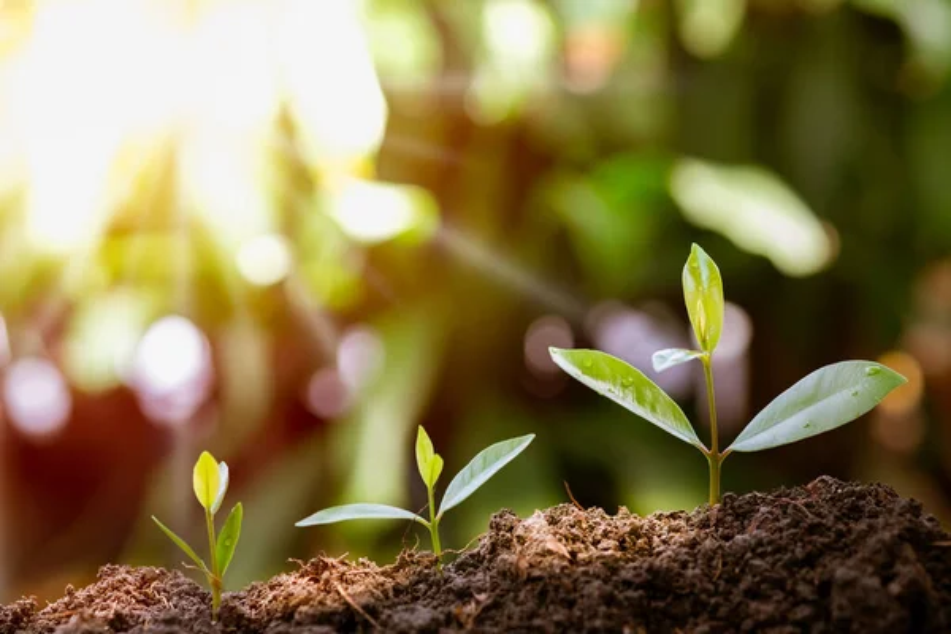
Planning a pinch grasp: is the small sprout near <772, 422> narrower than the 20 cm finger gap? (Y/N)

Y

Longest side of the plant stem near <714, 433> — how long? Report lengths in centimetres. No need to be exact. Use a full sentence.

The longest measurement of the plant stem near <714, 433> is around 4 cm.

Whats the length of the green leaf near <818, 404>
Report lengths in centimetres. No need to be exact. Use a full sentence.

Physically, the green leaf near <818, 404> is about 4 cm in length.

